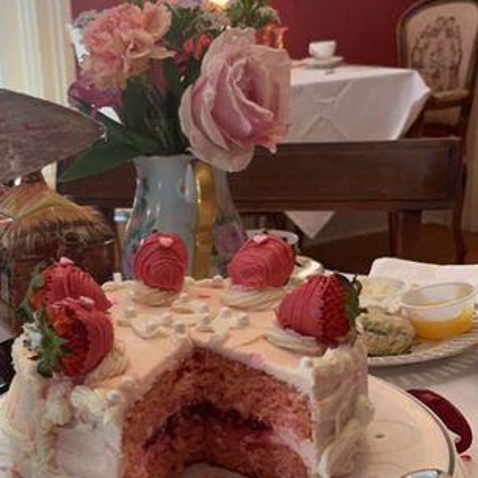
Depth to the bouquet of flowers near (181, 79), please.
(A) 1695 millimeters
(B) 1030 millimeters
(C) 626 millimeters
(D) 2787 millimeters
B
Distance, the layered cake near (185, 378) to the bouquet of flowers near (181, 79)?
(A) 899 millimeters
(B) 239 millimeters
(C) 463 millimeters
B
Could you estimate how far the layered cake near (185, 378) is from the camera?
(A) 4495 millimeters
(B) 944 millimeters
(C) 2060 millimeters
B
